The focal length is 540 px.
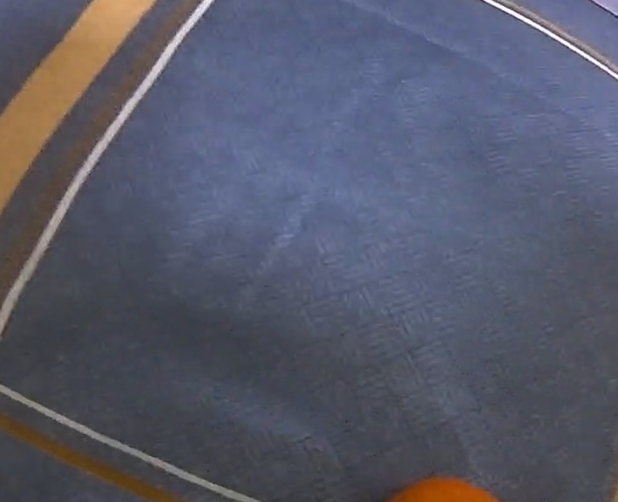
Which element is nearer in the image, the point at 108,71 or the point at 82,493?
the point at 82,493

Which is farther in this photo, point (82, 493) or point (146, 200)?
point (146, 200)

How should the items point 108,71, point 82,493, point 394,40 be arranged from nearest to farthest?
point 82,493 → point 108,71 → point 394,40

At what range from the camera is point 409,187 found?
16.8 centimetres

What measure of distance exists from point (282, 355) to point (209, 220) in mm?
45

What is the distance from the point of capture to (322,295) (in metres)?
0.148

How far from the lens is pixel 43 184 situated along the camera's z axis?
0.152 metres

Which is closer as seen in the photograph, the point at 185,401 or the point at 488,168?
the point at 185,401

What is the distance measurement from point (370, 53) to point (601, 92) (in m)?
0.107

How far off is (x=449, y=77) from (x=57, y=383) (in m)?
0.167

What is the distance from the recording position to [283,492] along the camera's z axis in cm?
12.3

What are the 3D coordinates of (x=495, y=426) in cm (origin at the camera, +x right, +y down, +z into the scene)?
(5.2, 4.9, 13.8)

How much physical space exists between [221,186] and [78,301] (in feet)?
0.172

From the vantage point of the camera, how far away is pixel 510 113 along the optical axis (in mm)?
192

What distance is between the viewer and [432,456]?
132 mm

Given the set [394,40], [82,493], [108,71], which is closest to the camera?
[82,493]

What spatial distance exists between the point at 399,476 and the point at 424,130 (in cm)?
11.4

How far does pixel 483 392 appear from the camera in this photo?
0.465 feet

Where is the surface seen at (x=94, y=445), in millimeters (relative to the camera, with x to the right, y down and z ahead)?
(-56, 45, 122)

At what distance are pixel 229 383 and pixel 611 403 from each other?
0.389ft

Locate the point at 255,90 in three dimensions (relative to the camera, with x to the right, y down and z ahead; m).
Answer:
(-0.020, -0.055, 0.176)

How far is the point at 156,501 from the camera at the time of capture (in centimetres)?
11.8

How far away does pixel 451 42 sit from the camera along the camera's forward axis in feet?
0.669
